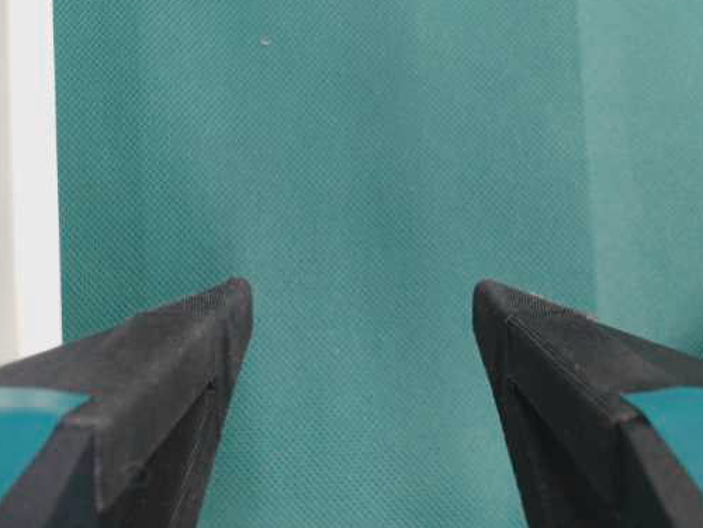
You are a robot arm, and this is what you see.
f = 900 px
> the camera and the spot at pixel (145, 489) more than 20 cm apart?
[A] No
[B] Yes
[A]
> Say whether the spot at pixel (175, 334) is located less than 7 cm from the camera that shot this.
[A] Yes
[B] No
[B]
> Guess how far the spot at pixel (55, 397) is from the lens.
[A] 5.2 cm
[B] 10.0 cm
[B]
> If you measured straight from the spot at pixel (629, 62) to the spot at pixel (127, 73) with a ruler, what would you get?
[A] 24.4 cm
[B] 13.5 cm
[B]
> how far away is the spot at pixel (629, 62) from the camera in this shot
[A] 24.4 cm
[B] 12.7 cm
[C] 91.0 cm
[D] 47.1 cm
[A]
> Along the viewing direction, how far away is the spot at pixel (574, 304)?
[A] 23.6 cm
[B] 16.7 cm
[A]
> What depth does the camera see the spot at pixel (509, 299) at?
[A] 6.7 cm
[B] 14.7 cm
[B]
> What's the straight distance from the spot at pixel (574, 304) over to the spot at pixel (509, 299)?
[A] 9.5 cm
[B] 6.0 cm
[A]
